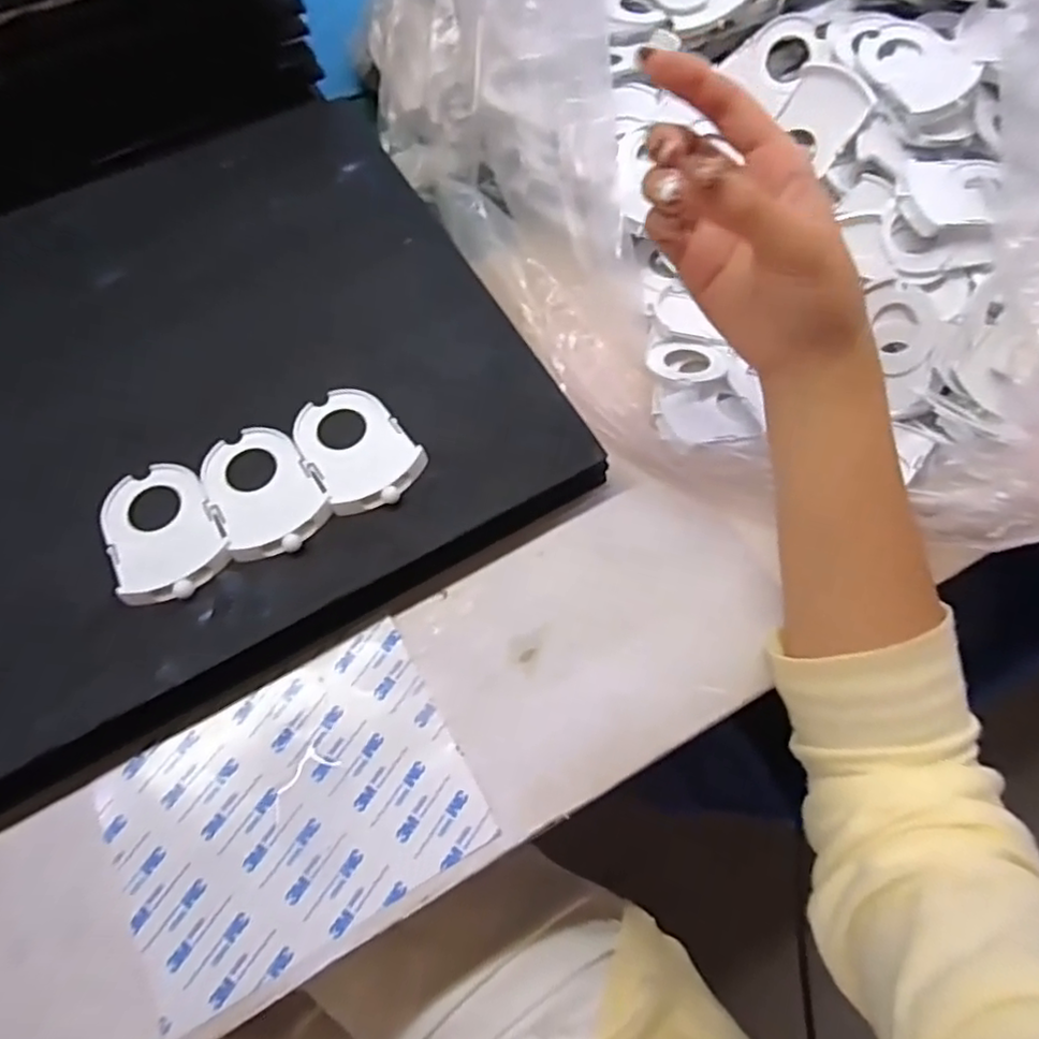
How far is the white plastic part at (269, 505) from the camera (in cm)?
37.9
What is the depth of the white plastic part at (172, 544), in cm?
36.9
